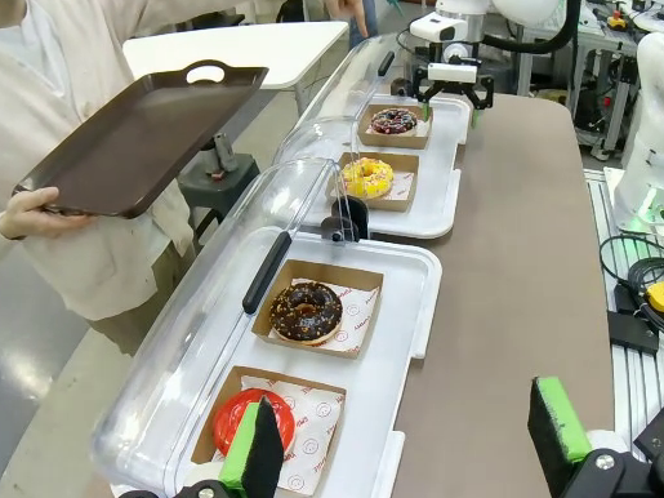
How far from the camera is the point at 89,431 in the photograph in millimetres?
1410

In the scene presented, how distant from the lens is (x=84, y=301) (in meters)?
0.718

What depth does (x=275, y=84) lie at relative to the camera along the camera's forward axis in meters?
1.222

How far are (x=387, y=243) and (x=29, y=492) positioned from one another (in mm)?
1540

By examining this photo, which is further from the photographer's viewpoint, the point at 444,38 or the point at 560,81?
the point at 560,81

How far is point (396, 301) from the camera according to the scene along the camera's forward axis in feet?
2.020

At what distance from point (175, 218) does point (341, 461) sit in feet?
1.793

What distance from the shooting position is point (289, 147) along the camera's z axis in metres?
0.599

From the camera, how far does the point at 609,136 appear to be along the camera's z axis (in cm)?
223.4

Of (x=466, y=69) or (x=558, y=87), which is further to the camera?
(x=558, y=87)

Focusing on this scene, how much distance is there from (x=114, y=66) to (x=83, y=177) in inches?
9.12

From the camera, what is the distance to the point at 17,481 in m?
1.266

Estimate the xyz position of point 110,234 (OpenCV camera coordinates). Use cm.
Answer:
(-35.1, -2.5, 68.3)

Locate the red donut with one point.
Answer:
(230, 425)

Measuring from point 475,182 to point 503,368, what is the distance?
1.230 ft

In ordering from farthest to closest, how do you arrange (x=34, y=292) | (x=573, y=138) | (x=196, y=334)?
(x=34, y=292) > (x=573, y=138) > (x=196, y=334)

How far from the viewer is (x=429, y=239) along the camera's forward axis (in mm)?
704

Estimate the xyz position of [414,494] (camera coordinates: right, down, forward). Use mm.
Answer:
(84, 257, 437)
